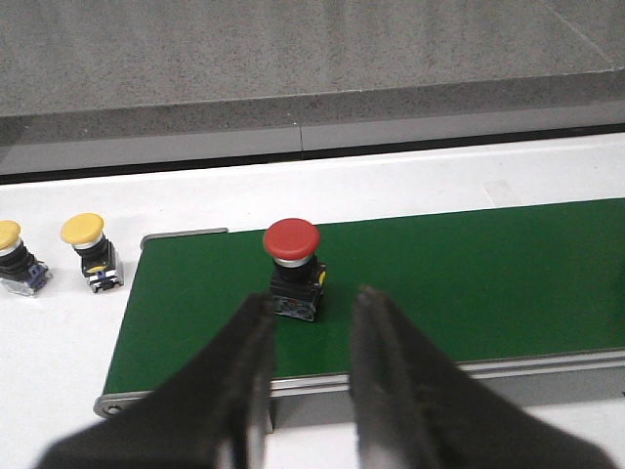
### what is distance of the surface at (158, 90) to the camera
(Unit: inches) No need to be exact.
23 in

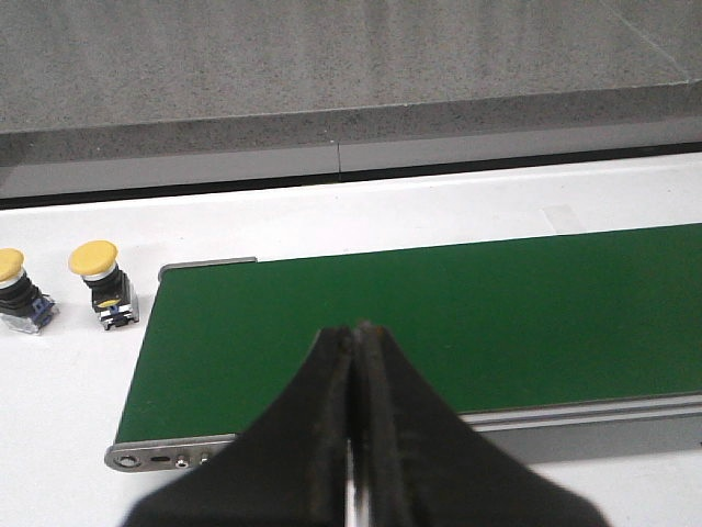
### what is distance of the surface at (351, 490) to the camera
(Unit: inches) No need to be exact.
4 in

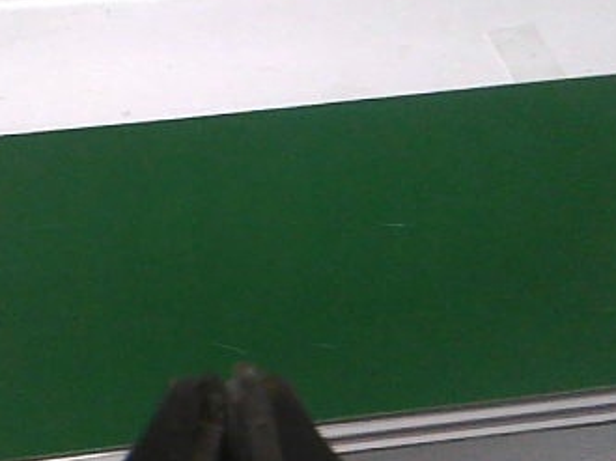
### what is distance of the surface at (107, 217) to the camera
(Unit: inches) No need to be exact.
14 in

